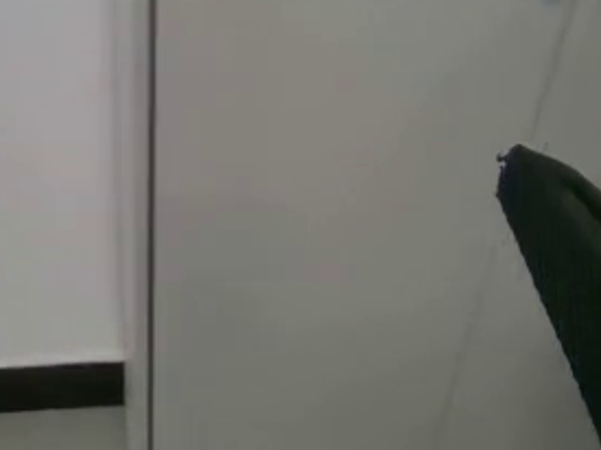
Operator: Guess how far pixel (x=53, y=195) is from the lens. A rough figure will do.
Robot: around 65 cm
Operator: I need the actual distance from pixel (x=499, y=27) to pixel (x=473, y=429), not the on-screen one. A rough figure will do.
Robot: around 35 cm
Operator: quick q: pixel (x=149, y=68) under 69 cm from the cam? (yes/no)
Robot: yes
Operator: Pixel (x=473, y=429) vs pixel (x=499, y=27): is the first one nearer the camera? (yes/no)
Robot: no
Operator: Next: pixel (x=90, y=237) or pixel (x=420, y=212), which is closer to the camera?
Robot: pixel (x=420, y=212)
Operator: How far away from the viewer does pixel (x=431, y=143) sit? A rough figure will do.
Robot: around 43 cm
